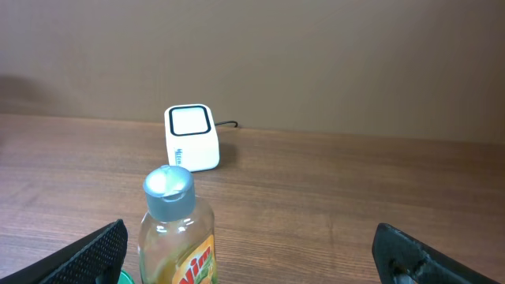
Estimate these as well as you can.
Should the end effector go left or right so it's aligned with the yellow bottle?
left
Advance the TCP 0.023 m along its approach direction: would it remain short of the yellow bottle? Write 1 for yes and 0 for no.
1
